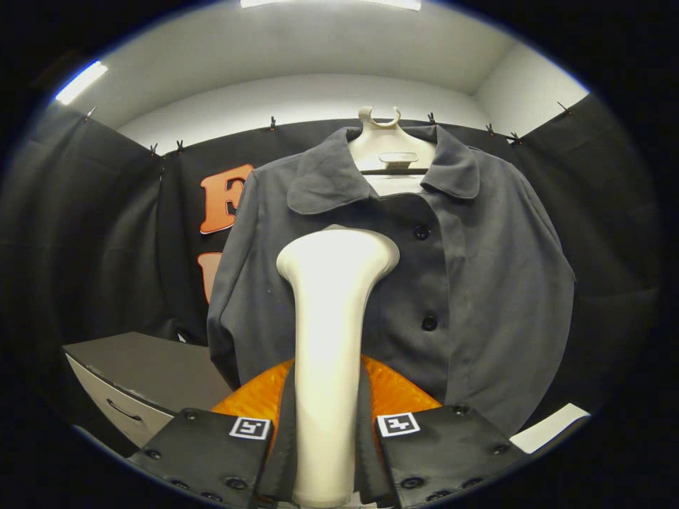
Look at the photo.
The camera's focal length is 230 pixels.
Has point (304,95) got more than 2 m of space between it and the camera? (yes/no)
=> no
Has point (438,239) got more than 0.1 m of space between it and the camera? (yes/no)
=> yes
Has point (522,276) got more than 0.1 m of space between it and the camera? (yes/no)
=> yes
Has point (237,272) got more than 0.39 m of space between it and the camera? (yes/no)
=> no
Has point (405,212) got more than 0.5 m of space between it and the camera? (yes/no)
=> no
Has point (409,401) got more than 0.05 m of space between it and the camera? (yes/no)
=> yes
